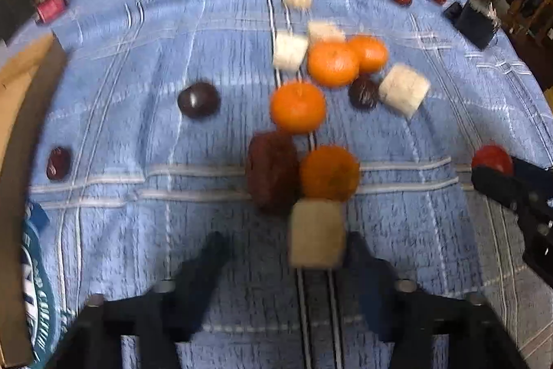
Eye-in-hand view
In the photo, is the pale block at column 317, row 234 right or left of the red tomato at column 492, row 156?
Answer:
left
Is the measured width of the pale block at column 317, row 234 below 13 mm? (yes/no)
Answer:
no
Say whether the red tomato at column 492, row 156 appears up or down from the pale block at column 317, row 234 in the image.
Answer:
up
